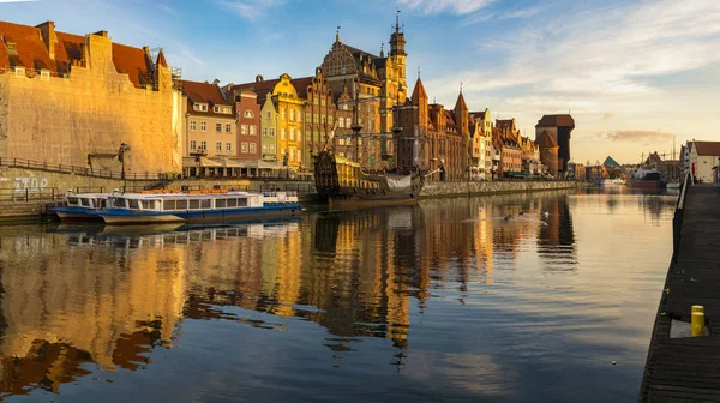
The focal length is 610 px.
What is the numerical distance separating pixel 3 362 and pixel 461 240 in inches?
1272

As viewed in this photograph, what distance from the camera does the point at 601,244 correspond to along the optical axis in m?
40.6

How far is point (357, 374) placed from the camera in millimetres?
13320

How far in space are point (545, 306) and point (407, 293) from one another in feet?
16.2

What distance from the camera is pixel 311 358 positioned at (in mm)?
14492

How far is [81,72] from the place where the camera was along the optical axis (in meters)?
69.8

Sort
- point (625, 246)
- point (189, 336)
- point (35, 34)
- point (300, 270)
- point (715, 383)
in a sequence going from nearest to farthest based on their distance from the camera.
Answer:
point (715, 383), point (189, 336), point (300, 270), point (625, 246), point (35, 34)

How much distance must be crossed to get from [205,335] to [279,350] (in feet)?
8.48

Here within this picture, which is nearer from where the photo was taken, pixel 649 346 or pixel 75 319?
pixel 649 346

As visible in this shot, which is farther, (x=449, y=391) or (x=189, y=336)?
(x=189, y=336)

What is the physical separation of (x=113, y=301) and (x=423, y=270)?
44.9 ft

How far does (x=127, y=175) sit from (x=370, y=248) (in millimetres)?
47503

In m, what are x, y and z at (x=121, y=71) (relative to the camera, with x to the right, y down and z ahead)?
(-29.83, -16.31, 76.69)

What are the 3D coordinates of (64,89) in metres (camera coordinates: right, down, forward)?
(-32.85, -12.46, 68.00)

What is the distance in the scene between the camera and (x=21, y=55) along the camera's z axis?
6600 cm

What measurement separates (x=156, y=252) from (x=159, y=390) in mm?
23003

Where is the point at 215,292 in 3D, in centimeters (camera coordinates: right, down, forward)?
(-535, 335, 2266)

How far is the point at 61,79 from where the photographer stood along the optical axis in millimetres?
67750

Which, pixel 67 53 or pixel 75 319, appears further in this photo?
pixel 67 53

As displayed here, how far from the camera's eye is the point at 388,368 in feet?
44.9

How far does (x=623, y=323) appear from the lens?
17938 millimetres

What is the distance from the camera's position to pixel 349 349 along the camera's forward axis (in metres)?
15.2

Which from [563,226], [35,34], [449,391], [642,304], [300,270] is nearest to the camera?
[449,391]
